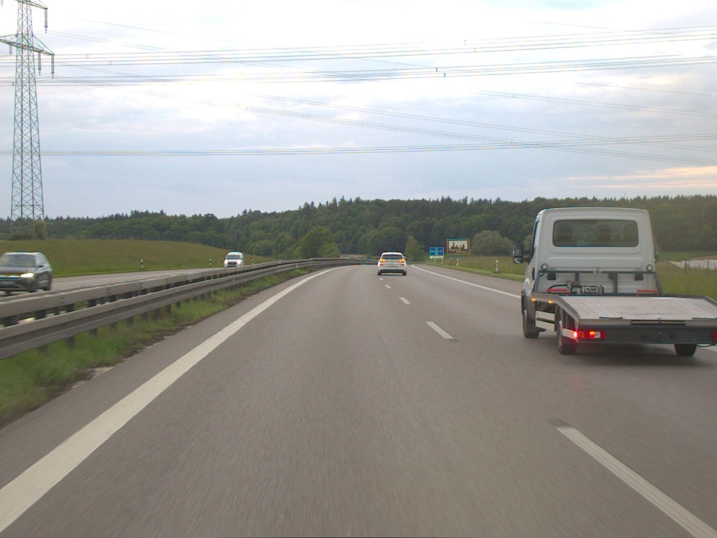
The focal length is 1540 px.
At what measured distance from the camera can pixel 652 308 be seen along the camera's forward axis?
19926 mm

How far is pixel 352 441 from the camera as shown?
12043 millimetres

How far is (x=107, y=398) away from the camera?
1522cm

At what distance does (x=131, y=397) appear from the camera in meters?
15.3

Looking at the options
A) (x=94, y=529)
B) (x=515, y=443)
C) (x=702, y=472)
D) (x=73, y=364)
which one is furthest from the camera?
(x=73, y=364)

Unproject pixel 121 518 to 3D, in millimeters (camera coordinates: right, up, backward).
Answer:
(-1346, -1404, -8700)

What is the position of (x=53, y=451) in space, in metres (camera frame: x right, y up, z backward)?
(-2.26, -1.35, -11.39)

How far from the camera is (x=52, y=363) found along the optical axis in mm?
17342

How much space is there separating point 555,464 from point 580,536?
2694 millimetres

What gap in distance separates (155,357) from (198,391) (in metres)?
4.85

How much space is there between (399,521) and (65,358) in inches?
407

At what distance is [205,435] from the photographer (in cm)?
1241

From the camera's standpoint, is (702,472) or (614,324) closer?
(702,472)

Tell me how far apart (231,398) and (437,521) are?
7.02m

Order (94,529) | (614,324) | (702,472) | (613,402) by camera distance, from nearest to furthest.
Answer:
1. (94,529)
2. (702,472)
3. (613,402)
4. (614,324)

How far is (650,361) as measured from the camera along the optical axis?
20.6 metres

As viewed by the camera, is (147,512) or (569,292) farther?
(569,292)

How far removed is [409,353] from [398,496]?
12526 mm

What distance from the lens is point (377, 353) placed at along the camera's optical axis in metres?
22.0

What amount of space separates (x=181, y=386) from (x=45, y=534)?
855cm

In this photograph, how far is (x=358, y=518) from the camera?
8.69 metres

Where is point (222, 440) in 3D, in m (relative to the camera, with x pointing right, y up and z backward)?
(-1.07, -1.34, -12.07)

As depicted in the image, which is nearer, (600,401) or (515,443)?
(515,443)
